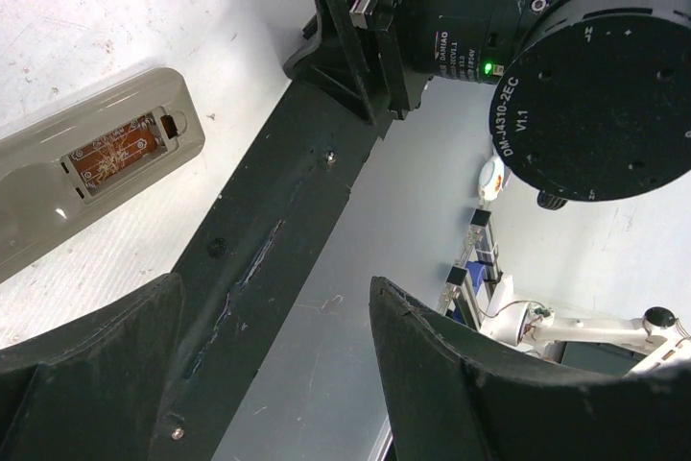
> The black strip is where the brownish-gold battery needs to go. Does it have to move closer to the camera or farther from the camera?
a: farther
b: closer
a: farther
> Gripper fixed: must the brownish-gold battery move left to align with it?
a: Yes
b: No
b: No
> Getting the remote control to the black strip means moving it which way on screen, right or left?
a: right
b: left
a: right
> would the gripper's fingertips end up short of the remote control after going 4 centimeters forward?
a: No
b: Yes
a: No
